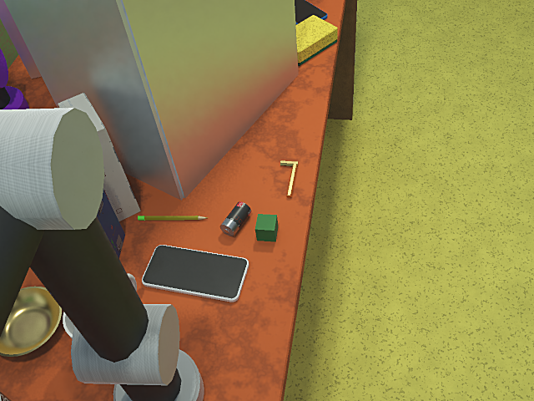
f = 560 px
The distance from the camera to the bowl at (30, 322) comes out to 780 millimeters.
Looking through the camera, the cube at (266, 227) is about 817 millimeters away.
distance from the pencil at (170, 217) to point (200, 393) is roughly 295 millimeters
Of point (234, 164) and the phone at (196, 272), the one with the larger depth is point (234, 164).
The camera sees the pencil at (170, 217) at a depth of 874 millimeters.
